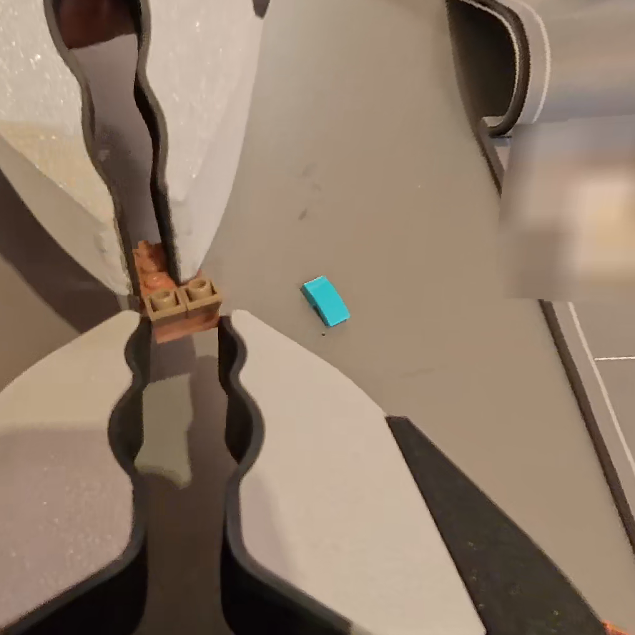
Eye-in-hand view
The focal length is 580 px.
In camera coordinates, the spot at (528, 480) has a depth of 17.9 centimetres.
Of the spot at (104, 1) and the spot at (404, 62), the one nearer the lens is the spot at (104, 1).
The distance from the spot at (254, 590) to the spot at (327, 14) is 26.1 centimetres.
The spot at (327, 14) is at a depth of 27.0 centimetres.
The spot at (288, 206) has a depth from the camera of 21.3 centimetres.
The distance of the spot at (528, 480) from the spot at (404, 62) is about 17.5 centimetres.
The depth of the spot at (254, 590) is 6.8 centimetres.
